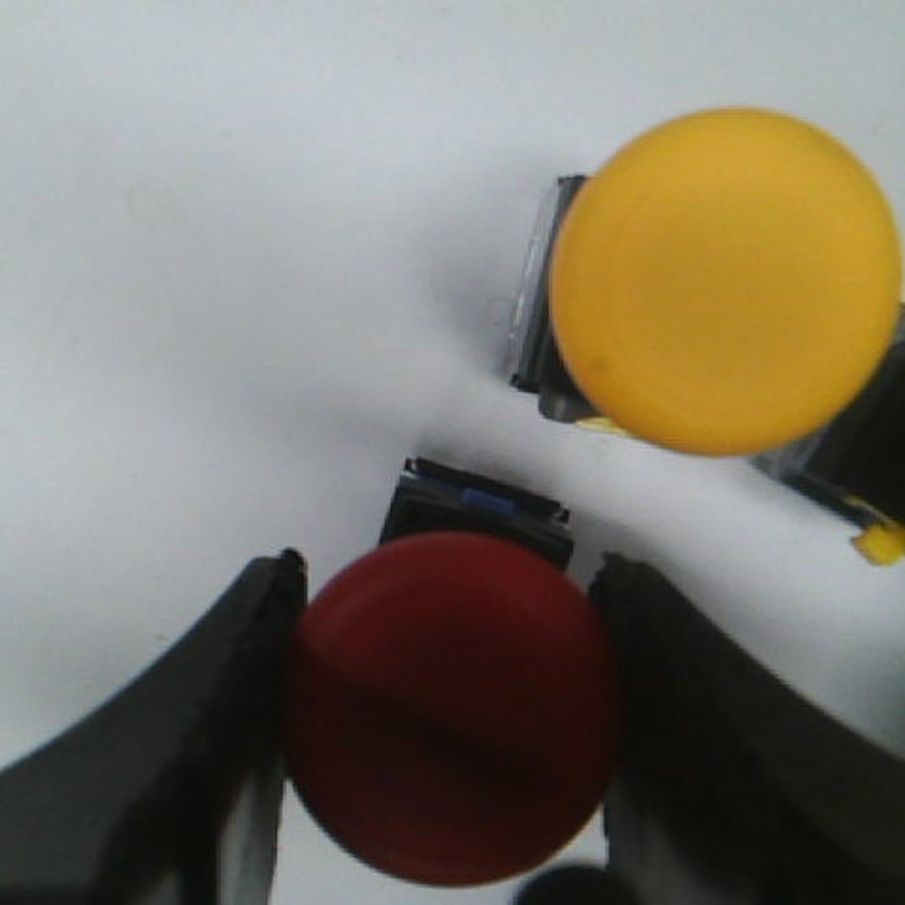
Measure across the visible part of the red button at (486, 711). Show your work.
True size ≈ 3.7 cm
Endpoints: (288, 696), (615, 722)
Apparent size = √((615 - 288)² + (722 - 696)²) = 328 px
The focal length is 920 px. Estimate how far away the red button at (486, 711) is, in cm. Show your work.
Distance from the camera = focal length · true size / apparent size = 920 · 3.7 / 328 = 10.4 cm
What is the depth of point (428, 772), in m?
0.10
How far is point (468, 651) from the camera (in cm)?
10.4
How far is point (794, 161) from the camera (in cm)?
10.0
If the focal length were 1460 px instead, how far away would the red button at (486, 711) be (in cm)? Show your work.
Distance from the camera = focal length · true size / apparent size = 1460 · 3.7 / 328 = 16.5 cm
